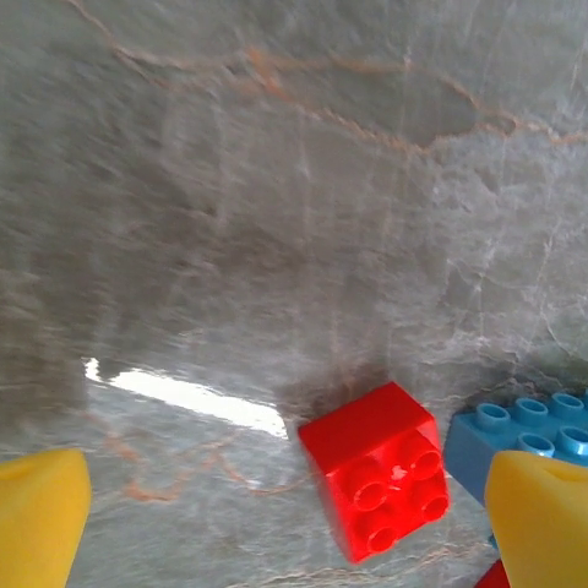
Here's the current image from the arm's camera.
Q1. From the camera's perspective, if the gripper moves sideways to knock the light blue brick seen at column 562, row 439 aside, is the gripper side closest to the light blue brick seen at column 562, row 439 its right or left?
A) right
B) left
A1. A) right

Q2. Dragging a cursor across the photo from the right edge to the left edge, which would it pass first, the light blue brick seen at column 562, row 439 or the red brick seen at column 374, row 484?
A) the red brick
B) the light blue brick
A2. B) the light blue brick

